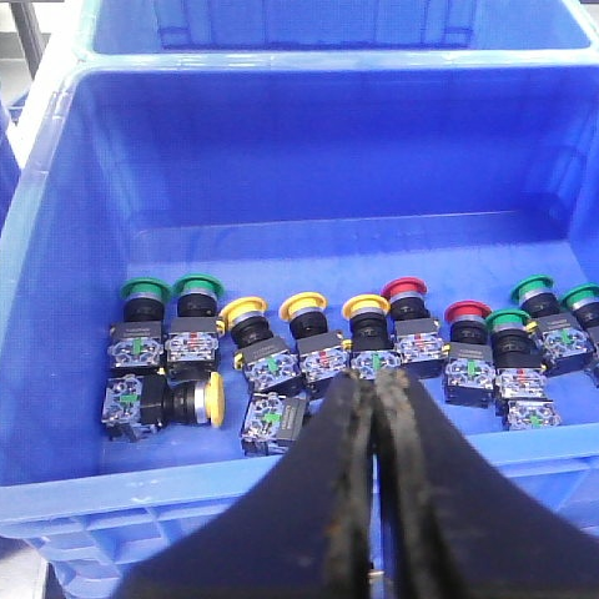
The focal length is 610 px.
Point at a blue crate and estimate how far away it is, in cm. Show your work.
Position in the image: (116, 25)
Endpoints: (81, 28), (593, 25)
Size in pixels = √((593 − 81)² + (28 − 25)²) = 512 px
True size ≈ 41.6 cm
Distance from the camera = focal length × true size / size in pixels = 610 × 41.6 / 512 = 49.6 cm
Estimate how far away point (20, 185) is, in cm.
35.0
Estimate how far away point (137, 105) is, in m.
0.45
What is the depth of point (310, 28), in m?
0.74
